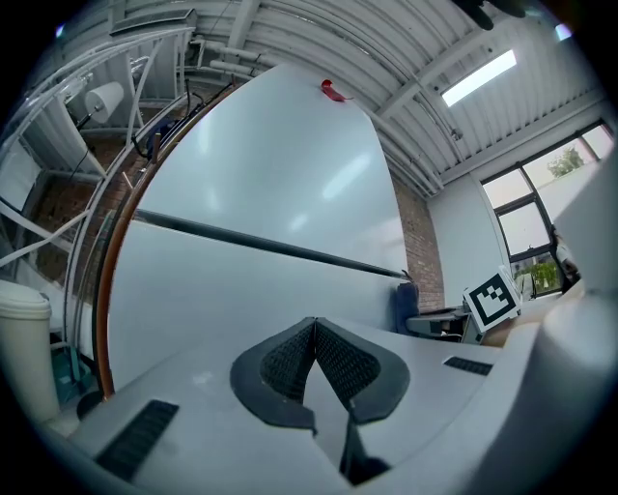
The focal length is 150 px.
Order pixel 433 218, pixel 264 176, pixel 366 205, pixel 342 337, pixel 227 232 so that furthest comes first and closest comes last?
pixel 433 218, pixel 366 205, pixel 264 176, pixel 227 232, pixel 342 337

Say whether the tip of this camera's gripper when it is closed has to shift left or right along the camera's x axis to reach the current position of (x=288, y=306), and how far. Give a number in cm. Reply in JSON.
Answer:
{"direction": "left", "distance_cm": 3.6}

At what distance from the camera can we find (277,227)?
0.175 metres

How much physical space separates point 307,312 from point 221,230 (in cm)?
13.6

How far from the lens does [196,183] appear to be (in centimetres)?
14.1

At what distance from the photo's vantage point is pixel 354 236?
9.66 inches

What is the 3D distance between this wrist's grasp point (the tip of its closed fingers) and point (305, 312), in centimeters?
6.5

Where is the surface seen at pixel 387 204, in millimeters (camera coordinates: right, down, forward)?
(199, -115, 357)

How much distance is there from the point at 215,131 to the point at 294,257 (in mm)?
233

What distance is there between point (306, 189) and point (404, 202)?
2.164 meters

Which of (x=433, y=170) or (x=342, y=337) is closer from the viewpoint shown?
(x=342, y=337)

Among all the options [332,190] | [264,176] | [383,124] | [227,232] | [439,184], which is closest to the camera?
[227,232]

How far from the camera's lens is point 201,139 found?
155mm

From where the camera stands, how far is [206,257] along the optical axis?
0.131m

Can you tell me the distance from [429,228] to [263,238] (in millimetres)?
2907

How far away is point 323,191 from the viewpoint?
0.237m

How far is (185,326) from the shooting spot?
0.105 metres

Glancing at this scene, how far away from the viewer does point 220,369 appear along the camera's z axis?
108 millimetres

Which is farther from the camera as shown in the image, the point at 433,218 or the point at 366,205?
the point at 433,218

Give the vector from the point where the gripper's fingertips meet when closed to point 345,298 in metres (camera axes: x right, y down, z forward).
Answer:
(0.039, 0.019, 0.092)

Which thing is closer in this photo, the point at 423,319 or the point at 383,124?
the point at 423,319

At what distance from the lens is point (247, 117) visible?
0.678 ft

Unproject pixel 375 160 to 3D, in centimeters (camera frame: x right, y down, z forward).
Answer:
(20.1, -28.3, 41.1)

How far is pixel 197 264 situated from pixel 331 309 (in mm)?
167

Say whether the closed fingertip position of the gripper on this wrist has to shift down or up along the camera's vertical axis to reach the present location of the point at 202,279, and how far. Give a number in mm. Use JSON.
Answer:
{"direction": "up", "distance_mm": 21}

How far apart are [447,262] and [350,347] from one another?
3.053 meters

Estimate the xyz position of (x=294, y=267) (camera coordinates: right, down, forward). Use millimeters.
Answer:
(-22, 24, 174)
